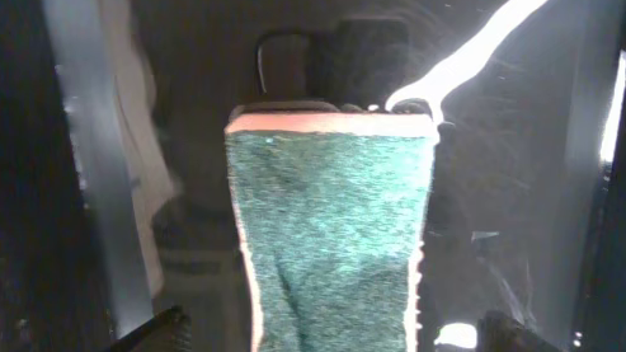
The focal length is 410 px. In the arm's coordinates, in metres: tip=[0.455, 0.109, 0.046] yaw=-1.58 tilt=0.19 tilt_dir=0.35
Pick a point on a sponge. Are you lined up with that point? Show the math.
Sponge: pixel (332, 169)
Where the gripper would land: (337, 284)
Offset right in the image ≈ -0.001 m
Offset up in the image ≈ 0.033 m
Image right, in the arm's axes = (cos(yaw), sin(yaw)) = (cos(-1.58), sin(-1.58)) = (-0.009, -1.000)
Image up, in the arm's axes = (-sin(yaw), cos(yaw)) = (1.000, -0.009)
Move = offset right · image right + offset up · image up = -0.001 · (-0.009, -1.000) + 0.033 · (1.000, -0.009) = (0.033, 0.001) m
Goal = tip + move = (0.455, 0.109) + (0.033, 0.001) = (0.488, 0.110) m
Distance to move = √(0.033² + 0.001²) = 0.033 m
Lined up (within 0.02 m)? 0.033 ≥ 0.02, so no
